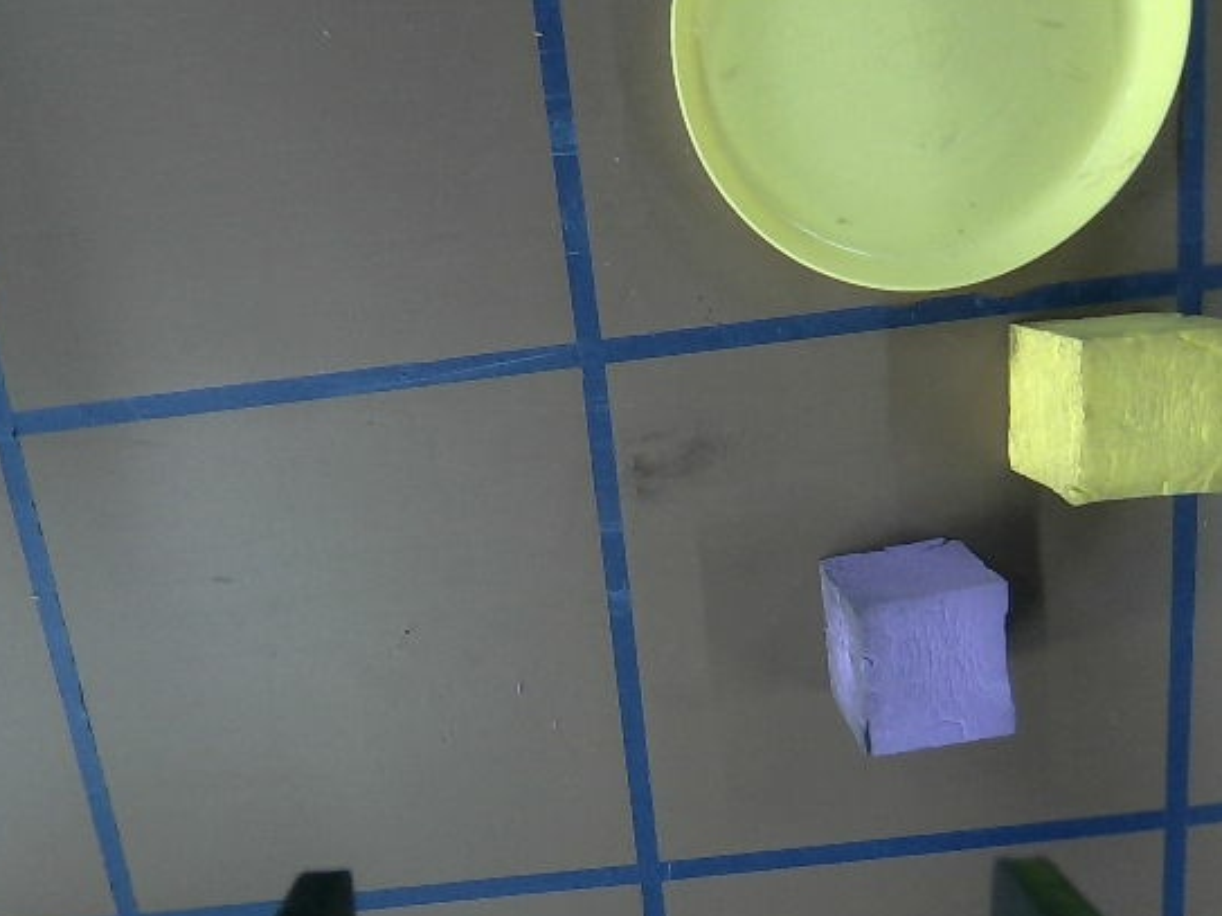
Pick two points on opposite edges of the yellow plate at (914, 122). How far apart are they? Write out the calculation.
Real span ≈ 17.2 cm
Edge pixels: (687, 124), (1160, 124)
Span in pixels = 1160 − 687 = 473 px
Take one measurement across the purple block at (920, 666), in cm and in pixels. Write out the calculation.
Real span ≈ 8.0 cm
Edge pixels: (910, 546), (928, 745)
Span in pixels = √((928 − 910)² + (745 − 546)²) = 200 px
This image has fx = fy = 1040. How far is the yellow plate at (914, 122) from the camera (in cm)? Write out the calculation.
Distance = focal length × real span / span in pixels = 1040 × 17.2 / 473 = 37.8 cm
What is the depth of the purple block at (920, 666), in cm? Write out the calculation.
Distance = focal length × real span / span in pixels = 1040 × 8.0 / 200 = 41.6 cm
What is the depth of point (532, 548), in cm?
43.8
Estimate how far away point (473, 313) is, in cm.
41.3
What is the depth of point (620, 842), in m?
0.475
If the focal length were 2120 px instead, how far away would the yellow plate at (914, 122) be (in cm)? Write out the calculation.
Distance = focal length × real span / span in pixels = 2120 × 17.2 / 473 = 77.1 cm
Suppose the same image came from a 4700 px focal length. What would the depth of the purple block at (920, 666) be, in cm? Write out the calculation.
Distance = focal length × real span / span in pixels = 4700 × 8.0 / 200 = 188.0 cm
